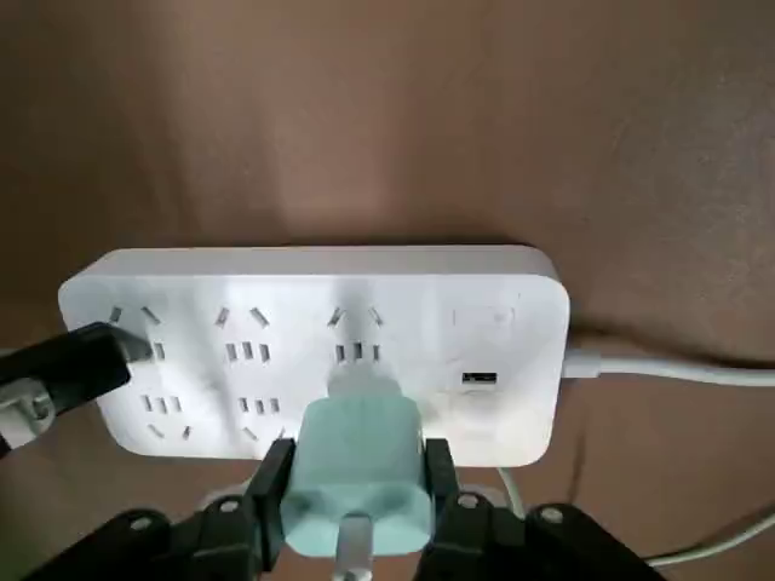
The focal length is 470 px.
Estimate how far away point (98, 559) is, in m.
0.09
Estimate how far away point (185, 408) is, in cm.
18.6
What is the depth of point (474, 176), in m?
0.17
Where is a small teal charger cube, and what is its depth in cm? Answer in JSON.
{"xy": [359, 447], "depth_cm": 13.8}
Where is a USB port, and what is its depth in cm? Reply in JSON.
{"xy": [469, 378], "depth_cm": 17.1}
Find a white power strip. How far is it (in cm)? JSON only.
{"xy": [257, 332], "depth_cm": 16.8}
